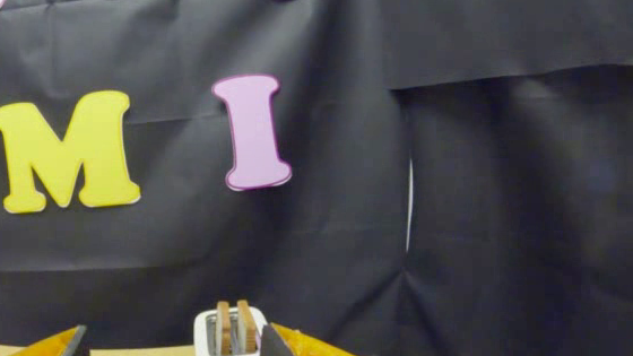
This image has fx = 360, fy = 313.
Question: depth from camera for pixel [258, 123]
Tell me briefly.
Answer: The z-distance from the camera to pixel [258, 123] is 35.0 inches.

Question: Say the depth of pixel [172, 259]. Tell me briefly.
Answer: In camera coordinates, pixel [172, 259] has a depth of 31.4 inches.

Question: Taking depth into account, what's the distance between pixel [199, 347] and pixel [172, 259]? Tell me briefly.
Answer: The straight-line distance between pixel [199, 347] and pixel [172, 259] is 14.6 inches.

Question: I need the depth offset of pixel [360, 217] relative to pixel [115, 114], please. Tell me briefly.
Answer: Depth-wise, pixel [360, 217] exceeds pixel [115, 114] by 8.8 inches.

